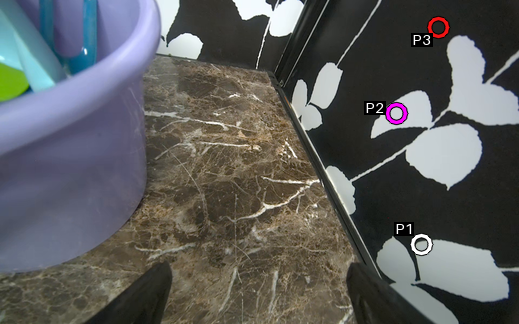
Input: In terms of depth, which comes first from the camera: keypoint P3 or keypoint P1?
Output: keypoint P3
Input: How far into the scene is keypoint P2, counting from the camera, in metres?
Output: 0.296 m
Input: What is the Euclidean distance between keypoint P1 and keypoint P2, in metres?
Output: 0.197 m
